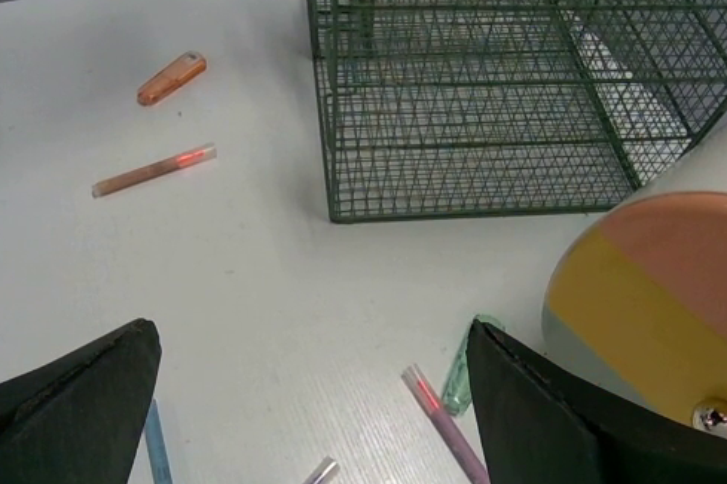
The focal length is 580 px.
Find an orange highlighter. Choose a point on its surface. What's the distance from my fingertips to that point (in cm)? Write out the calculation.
Where the fingertips would meet: pixel (311, 336), depth ≈ 14.9 cm
Orange highlighter: pixel (189, 66), depth ≈ 61.7 cm
Forward = object depth - fingertip depth = 61.7 - 14.9 = 46.8 cm
Right of the fingertips ≈ -15.0 cm
Down from the fingertips ≈ -23.5 cm
Straight-line distance = √(forward² + right² + down²) = √(46.8² + (-15.0)² + (-23.5)²) = 54.5 cm
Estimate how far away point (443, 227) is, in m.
0.53
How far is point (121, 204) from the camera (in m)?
0.53
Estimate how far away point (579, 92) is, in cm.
63.3
